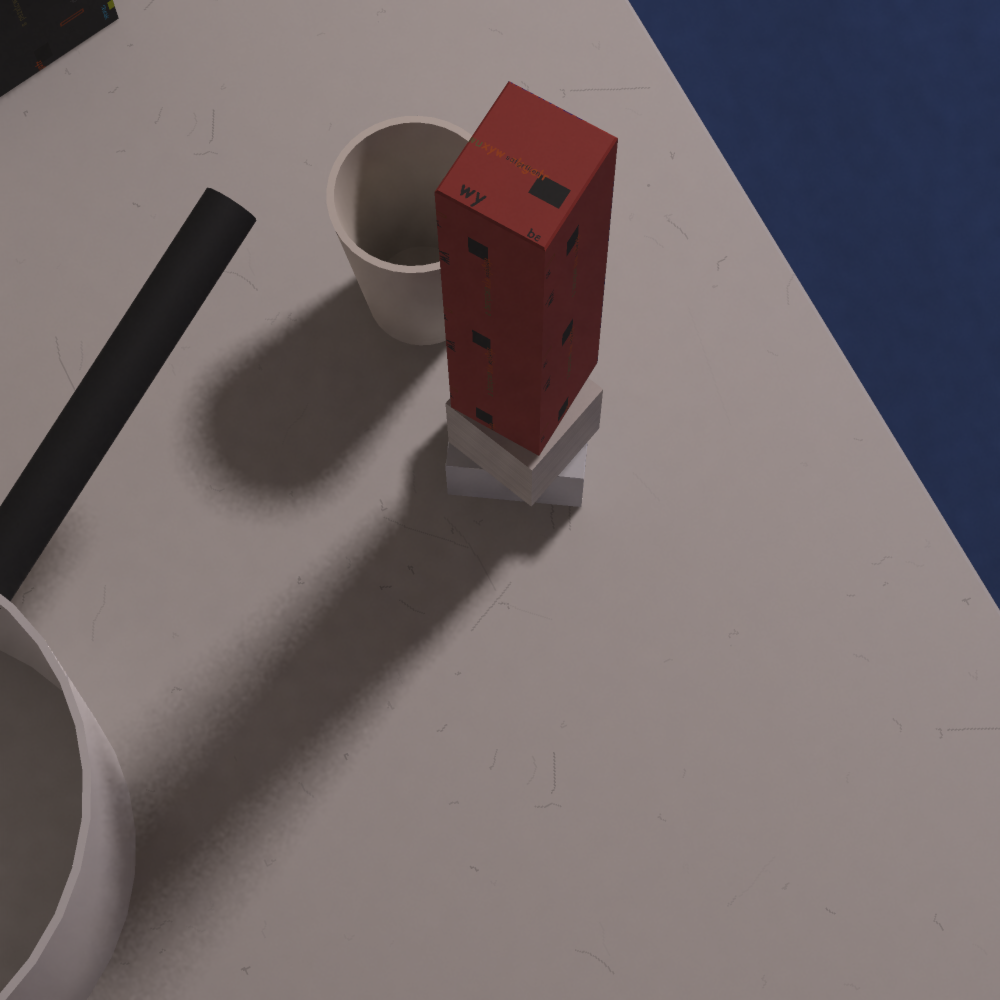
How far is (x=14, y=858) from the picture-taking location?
2.896ft

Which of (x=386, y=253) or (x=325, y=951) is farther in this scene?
(x=386, y=253)

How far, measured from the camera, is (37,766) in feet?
2.94

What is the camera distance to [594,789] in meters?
0.89

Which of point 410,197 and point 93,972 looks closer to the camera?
point 93,972

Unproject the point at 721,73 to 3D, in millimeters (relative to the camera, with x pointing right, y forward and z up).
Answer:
(150, 1503, 289)

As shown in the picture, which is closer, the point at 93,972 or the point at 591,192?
the point at 591,192

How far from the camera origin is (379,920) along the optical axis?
0.88m

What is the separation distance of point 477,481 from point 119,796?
7.59 inches

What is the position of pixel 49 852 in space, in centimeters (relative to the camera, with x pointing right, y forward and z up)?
(-17.9, 88.3, -14.0)

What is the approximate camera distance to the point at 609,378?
951mm

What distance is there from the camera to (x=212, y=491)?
0.94m

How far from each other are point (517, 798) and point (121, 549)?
19.6 cm

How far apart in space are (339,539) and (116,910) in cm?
17.9

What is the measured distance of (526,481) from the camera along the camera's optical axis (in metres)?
0.87

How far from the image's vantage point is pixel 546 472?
87.7 centimetres

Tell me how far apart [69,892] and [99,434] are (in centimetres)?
16.6
